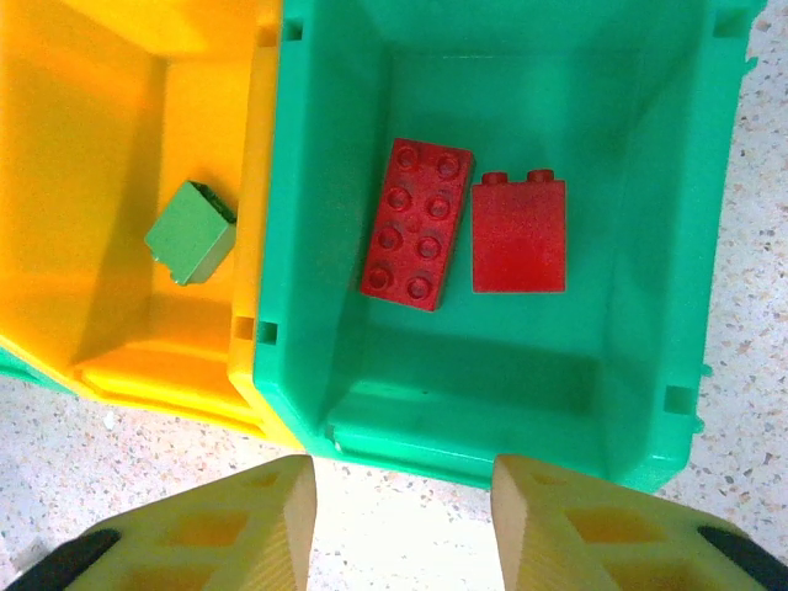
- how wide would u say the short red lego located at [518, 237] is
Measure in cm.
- about 3.1 cm
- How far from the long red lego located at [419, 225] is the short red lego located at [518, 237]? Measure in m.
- about 0.041 m
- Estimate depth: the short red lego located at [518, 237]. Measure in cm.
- about 16.7 cm
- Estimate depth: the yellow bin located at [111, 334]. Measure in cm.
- about 23.0 cm
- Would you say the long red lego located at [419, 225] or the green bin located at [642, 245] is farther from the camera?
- the long red lego
